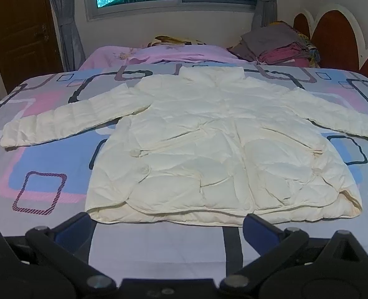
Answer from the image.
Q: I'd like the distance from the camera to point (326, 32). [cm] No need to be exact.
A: Somewhere near 144 cm.
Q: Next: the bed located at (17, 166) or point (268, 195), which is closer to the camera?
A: Point (268, 195) is closest.
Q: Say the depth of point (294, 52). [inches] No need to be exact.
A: Somewhere near 59 in.
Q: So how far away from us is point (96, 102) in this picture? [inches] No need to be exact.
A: Its depth is about 25 in.
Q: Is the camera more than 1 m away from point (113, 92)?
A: No
